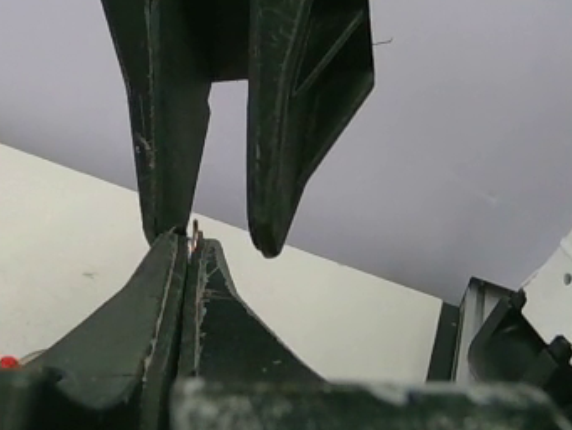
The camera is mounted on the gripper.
Prompt: Which object has the greater depth, the spot at pixel column 161, row 293 or the spot at pixel column 426, row 294? Use a full sentence.
Response: Of the spot at pixel column 161, row 293 and the spot at pixel column 426, row 294, the one with the larger depth is the spot at pixel column 426, row 294.

Prompt: What's the depth of the spot at pixel column 37, row 403 in this frame in inches? Use a full sentence.
Response: Along the camera's viewing axis, the spot at pixel column 37, row 403 is 1.5 inches out.

Prompt: Is the gap between the camera and the spot at pixel column 7, row 59 smaller than 20 inches?
Response: No

Prompt: Depth of the spot at pixel column 124, row 187 from the viewer in inches? Use a full sentence.
Response: The spot at pixel column 124, row 187 sits 33.7 inches from the camera.

Prompt: How far does the camera sit from the spot at pixel column 322, row 121 in inches? Use a full sentence.
Response: From the lens, the spot at pixel column 322, row 121 is about 7.5 inches away.

Prompt: Give the depth of the spot at pixel column 153, row 341 relative to the camera. Answer in inches. Use a full sentence.
Response: The spot at pixel column 153, row 341 has a depth from the camera of 3.4 inches.

Prompt: Compute the norm of the vector from the spot at pixel column 426, row 294 to the spot at pixel column 7, row 59. Answer in inches. Use a full sentence.
Response: The spot at pixel column 7, row 59 lies at a distance from the spot at pixel column 426, row 294 of about 24.0 inches.

